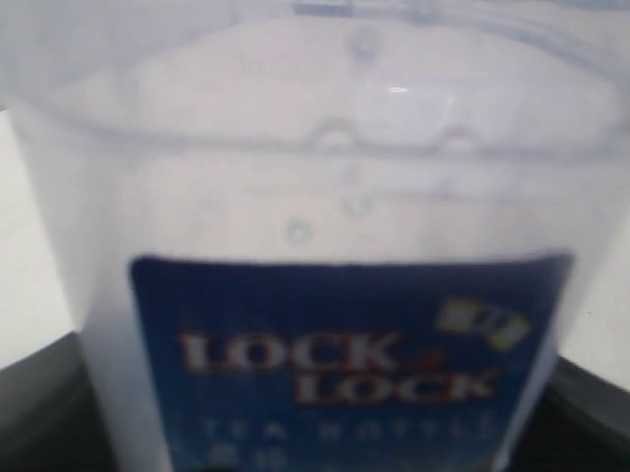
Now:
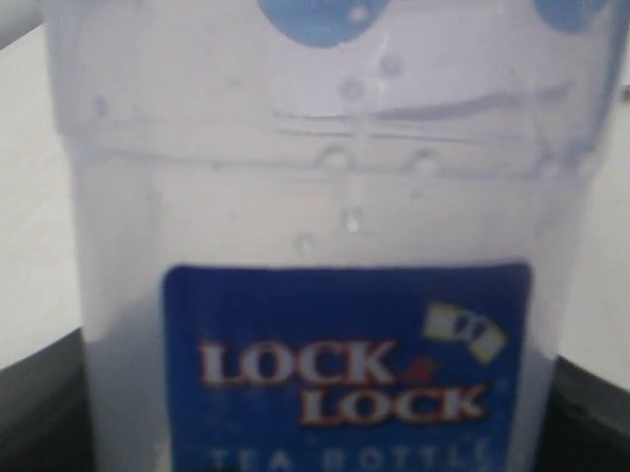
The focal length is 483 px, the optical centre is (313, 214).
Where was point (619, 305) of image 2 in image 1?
out of view
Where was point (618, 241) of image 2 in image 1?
out of view
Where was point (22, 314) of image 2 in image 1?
[45, 316]
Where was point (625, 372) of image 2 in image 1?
out of view
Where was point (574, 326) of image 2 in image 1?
out of view
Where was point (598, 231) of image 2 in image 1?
out of view
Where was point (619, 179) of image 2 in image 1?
out of view
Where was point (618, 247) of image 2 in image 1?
out of view
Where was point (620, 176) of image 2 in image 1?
out of view
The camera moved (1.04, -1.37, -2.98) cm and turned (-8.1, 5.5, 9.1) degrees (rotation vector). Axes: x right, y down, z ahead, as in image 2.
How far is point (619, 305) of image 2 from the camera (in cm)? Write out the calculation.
Match in image 1: out of view, so can't triangulate
Depth ≈ 20.3 cm
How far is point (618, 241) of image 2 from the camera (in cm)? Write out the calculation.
Match in image 1: out of view, so can't triangulate
Depth ≈ 23.0 cm
